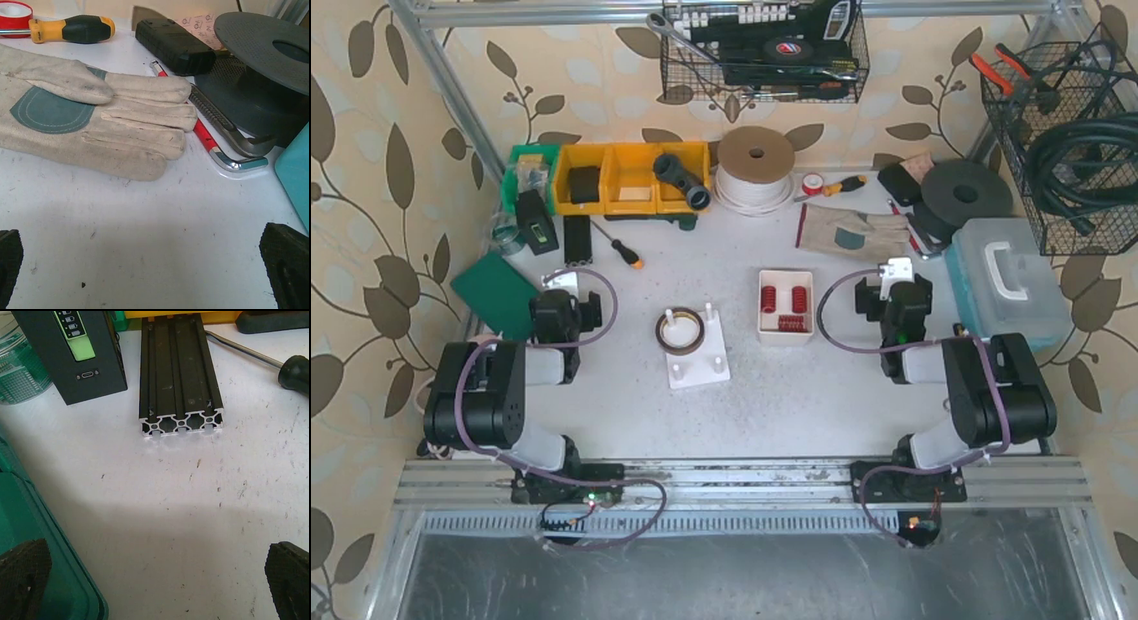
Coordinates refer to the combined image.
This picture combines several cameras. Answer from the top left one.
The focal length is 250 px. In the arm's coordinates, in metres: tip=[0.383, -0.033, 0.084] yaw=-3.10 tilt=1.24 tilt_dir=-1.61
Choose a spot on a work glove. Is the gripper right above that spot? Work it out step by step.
Work glove: at (59, 109)
Where the gripper would land: (110, 291)
Gap right in the image ≈ -0.059 m
Gap up in the image ≈ 0.142 m
Image right, in the arm's axes = (cos(yaw), sin(yaw)) = (cos(-3.10), sin(-3.10)) = (-0.999, -0.042)
Image up, in the arm's axes = (-sin(yaw), cos(yaw)) = (0.042, -0.999)
Move = gap right × image right + gap up × image up = -0.059 × (-0.999, -0.042) + 0.142 × (0.042, -0.999) = (0.065, -0.139) m
Goal = tip + move = (0.383, -0.033) + (0.065, -0.139) = (0.448, -0.172) m
Distance to move = √(0.065² + (-0.139)²) = 0.153 m
Lined up (within 0.02 m)? 0.153 ≥ 0.02, so no
